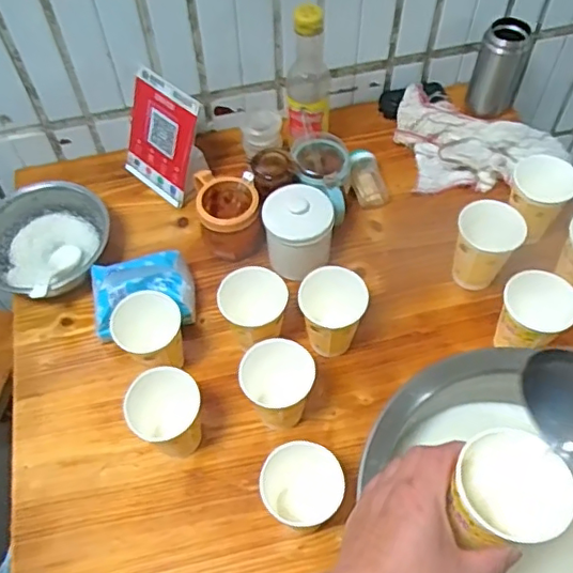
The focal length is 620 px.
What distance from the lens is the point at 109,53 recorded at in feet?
2.744

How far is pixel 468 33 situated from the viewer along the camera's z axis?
950 millimetres

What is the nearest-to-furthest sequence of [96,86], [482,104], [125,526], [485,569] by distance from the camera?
[485,569] → [125,526] → [96,86] → [482,104]

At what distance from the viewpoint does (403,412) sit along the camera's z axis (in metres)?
0.573

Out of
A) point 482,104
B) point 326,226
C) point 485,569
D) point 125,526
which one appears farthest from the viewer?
point 482,104

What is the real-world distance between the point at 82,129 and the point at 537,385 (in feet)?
2.555

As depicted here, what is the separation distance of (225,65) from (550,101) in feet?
1.932

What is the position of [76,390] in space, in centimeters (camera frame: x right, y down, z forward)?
(-26.1, 12.9, 76.2)

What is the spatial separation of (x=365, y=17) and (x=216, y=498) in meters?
0.679

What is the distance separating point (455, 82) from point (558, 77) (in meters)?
0.190

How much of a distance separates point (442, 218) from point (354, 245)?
0.143m

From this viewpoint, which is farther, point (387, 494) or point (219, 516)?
point (219, 516)

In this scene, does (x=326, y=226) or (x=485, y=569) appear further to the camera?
(x=326, y=226)

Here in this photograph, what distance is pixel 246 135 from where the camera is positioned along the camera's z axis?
2.747ft

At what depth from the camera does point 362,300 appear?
698mm

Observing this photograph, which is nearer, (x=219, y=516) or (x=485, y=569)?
(x=485, y=569)

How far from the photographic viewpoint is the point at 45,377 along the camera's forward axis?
76.5 cm

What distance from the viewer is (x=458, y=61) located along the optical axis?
98.7cm

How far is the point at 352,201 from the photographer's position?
88.7 centimetres

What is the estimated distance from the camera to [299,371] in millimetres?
750

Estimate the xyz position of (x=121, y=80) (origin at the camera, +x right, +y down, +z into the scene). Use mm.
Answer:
(-238, -297, 873)

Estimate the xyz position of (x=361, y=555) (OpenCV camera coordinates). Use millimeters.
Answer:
(51, 182, 428)

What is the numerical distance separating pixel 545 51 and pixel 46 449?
0.946 meters
